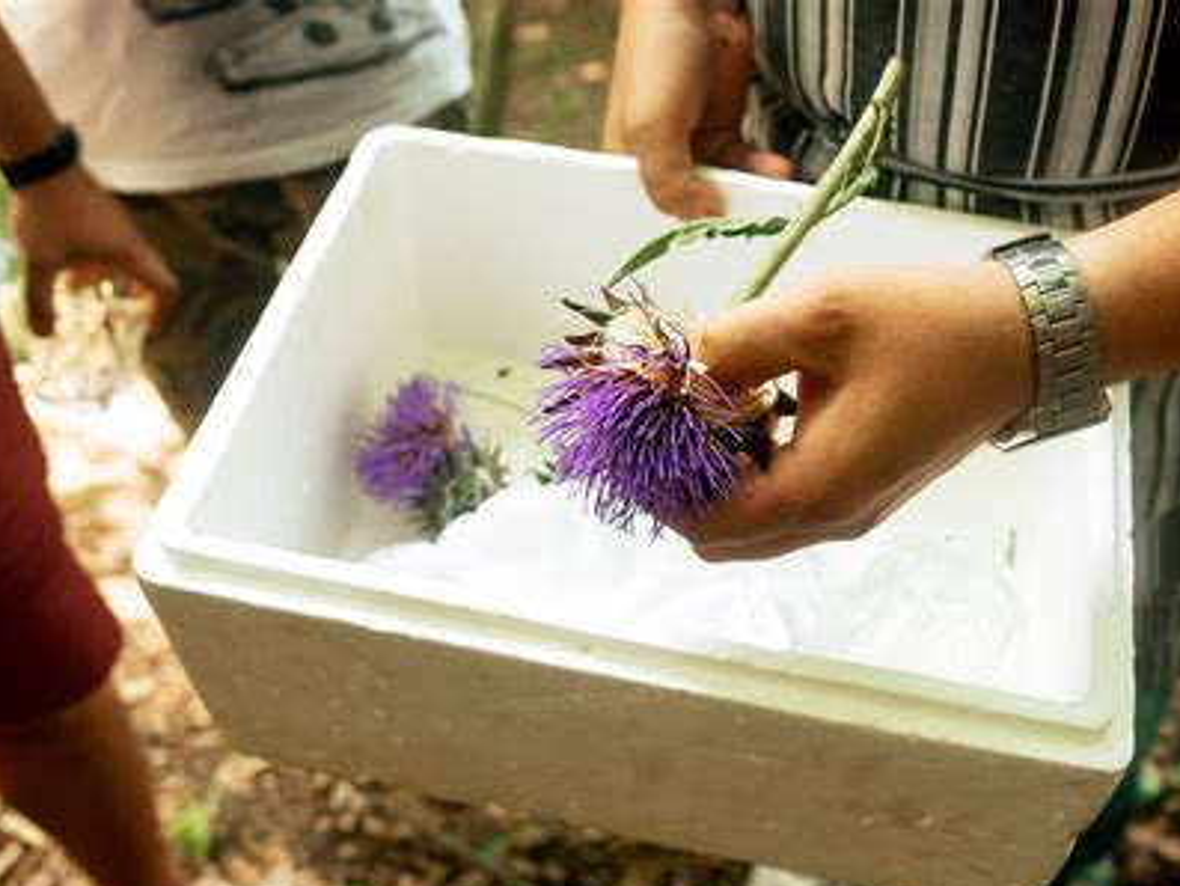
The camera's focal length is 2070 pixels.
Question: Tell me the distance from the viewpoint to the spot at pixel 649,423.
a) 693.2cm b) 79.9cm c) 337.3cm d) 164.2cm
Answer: b)

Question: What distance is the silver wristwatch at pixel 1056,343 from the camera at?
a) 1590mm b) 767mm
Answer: b)

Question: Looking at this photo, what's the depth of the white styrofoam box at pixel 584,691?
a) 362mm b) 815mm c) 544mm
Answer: b)

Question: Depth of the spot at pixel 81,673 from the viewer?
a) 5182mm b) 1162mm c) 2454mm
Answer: b)

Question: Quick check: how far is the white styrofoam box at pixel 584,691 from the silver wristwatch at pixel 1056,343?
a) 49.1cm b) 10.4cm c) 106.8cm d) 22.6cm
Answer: d)

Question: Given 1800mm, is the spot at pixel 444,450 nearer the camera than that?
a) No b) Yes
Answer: b)

